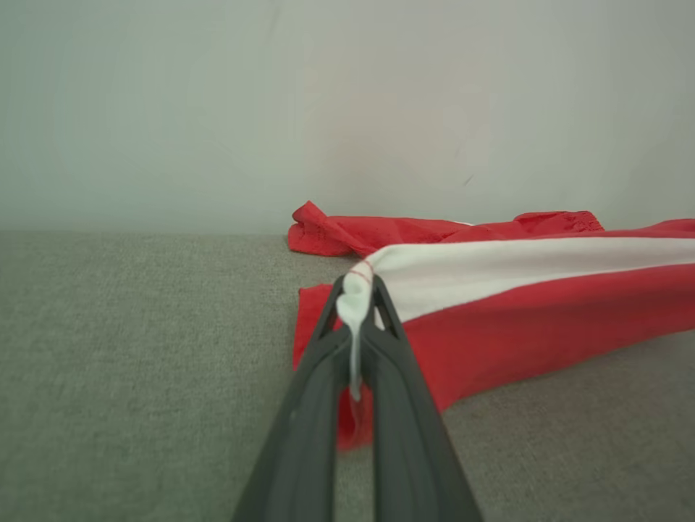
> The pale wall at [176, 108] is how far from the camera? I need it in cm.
28.4 centimeters.
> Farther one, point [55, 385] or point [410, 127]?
Point [410, 127].
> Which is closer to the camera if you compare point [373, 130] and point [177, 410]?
Point [177, 410].
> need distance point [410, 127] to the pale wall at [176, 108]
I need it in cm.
21.4 centimeters.
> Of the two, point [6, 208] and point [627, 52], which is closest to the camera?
Point [6, 208].
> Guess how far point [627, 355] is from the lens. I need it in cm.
20.3 centimeters.
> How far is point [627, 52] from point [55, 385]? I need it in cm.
55.6 centimeters.
